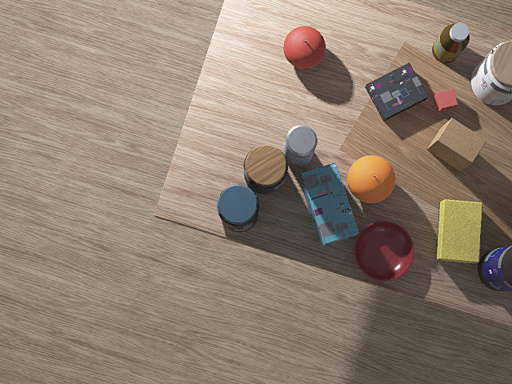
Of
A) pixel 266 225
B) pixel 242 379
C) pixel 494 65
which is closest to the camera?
pixel 494 65

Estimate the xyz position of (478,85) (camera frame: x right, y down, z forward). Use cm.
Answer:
(39.7, -19.0, 154.2)

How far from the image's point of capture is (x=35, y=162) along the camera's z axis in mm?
2424

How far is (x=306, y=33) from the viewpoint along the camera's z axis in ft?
5.031

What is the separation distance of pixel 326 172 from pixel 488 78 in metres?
0.319

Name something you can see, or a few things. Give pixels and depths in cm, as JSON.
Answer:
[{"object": "can", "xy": [300, 146], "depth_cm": 144.2}, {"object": "jar", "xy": [238, 208], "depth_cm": 141.0}]

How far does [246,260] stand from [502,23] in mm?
993

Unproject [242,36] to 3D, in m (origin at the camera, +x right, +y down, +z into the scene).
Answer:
(-0.024, -0.288, 1.603)

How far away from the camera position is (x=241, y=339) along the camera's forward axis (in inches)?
93.09

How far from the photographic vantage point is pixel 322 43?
154.3 centimetres

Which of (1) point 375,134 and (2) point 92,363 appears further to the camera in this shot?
(2) point 92,363

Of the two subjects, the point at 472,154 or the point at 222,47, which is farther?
the point at 222,47

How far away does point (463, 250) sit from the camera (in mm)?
1516

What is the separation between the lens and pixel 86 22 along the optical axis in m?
2.473

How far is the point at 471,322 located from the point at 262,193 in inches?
42.05

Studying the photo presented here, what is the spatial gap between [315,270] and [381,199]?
899 mm

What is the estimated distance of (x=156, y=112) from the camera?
244.2cm

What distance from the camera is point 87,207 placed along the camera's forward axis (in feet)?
7.903
